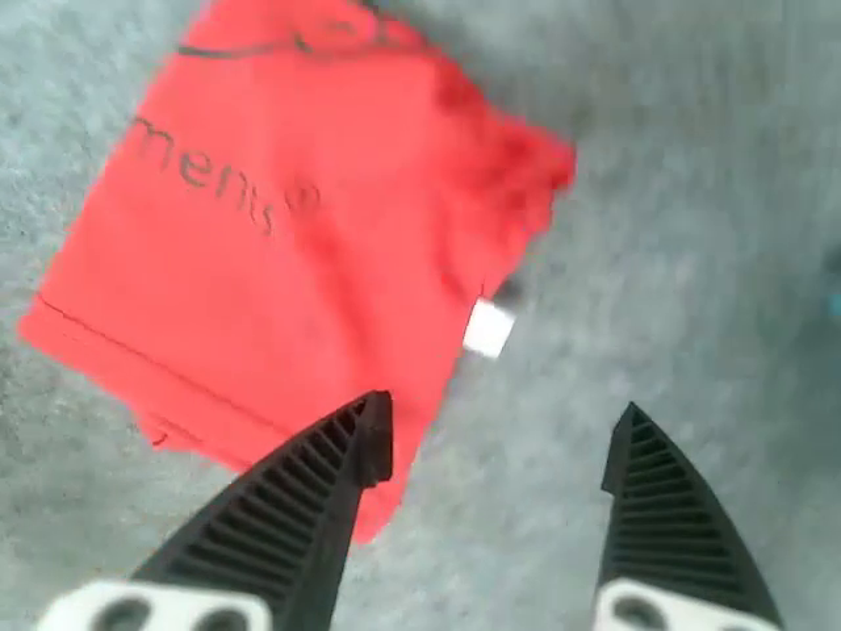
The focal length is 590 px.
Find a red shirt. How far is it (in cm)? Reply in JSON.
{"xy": [308, 204], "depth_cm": 22.0}
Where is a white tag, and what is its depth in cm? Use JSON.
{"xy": [492, 322], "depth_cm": 22.2}
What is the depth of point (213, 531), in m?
0.088
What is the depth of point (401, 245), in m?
0.219
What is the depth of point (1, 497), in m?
0.258
